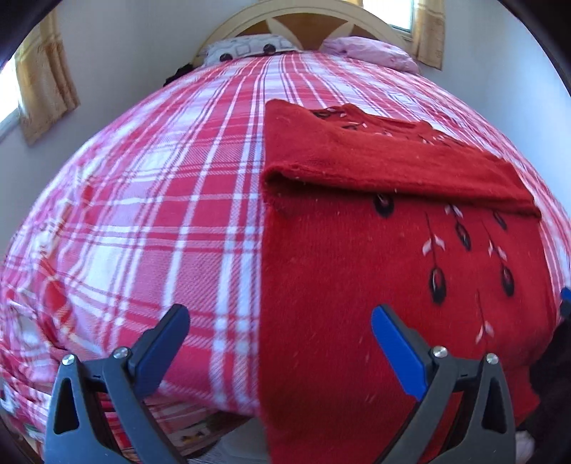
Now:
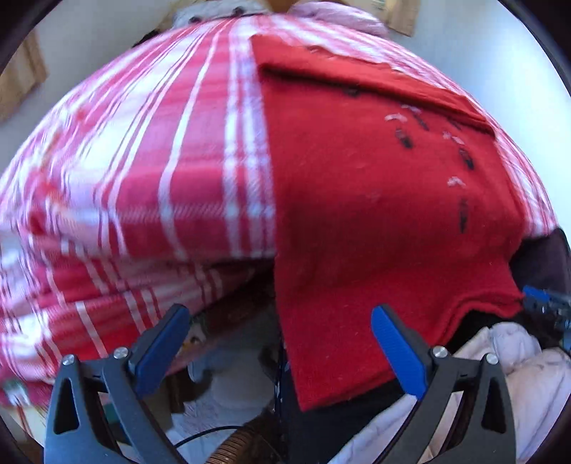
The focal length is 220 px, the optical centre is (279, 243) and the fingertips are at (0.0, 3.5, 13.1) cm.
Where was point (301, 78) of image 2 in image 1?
[320, 187]
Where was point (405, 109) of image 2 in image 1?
[446, 216]
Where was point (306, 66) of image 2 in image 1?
[328, 169]
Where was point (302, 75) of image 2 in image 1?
[323, 184]
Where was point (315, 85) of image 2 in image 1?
[338, 196]
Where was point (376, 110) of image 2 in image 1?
[410, 231]
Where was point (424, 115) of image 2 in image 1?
[467, 220]
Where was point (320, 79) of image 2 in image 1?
[345, 188]
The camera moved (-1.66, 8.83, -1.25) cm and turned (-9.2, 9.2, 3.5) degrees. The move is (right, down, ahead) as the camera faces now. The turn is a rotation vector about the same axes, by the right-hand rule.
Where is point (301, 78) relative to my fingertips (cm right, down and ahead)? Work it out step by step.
In image 1: (320, 187)
Lens distortion: too large to triangulate
Depth by eye ≈ 16.6 cm
Right of the camera ≈ 2.1 cm
Down from the camera ≈ -15.8 cm
From the fingertips = (right, down, depth) − fingertips = (2.1, -15.8, 16.6) − (0.0, 3.5, 13.1) = (2.1, -19.3, 3.5) cm
Would the fingertips close on that exact spot? no
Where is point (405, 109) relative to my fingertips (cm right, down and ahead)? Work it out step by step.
In image 1: (446, 216)
Lens distortion: too large to triangulate
Depth by eye ≈ 17.6 cm
Right of the camera ≈ 13.8 cm
Down from the camera ≈ -14.6 cm
From the fingertips = (right, down, depth) − fingertips = (13.8, -14.6, 17.6) − (0.0, 3.5, 13.1) = (13.8, -18.1, 4.5) cm
Would the fingertips close on that exact spot? no
